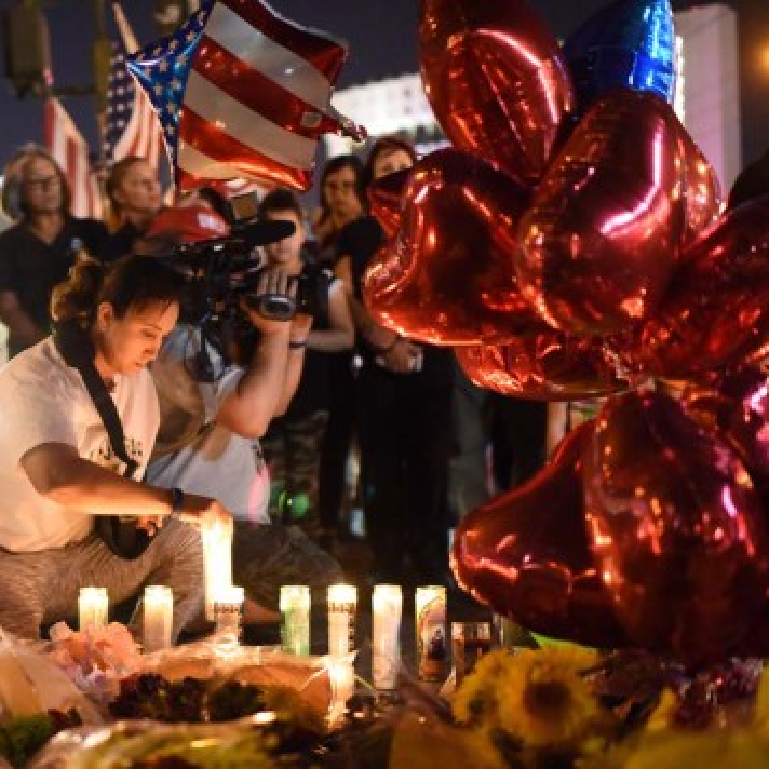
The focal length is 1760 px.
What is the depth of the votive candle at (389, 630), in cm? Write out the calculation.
Edge pixels: (386, 584), (386, 691)
Actual size: about 26.2 cm
Size in the image = 691 - 584 = 107 px
Depth = focal length * actual size / size in the image = 1760 * 26.2 / 107 = 431.0 cm
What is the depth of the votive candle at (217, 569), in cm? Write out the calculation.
Edge pixels: (214, 522), (214, 618)
Actual size: about 23.5 cm
Size in the image = 618 - 522 = 96 px
Depth = focal length * actual size / size in the image = 1760 * 23.5 / 96 = 430.8 cm
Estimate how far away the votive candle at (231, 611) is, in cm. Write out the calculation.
Edge pixels: (231, 585), (225, 643)
Actual size: about 14.0 cm
Size in the image = sqrt((231 - 225)^2 + (643 - 585)^2) = 58 px
Depth = focal length * actual size / size in the image = 1760 * 14.0 / 58 = 424.8 cm
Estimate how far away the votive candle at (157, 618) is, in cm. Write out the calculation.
Edge pixels: (157, 584), (157, 650)
Actual size: about 16.2 cm
Size in the image = 650 - 584 = 66 px
Depth = focal length * actual size / size in the image = 1760 * 16.2 / 66 = 432.0 cm
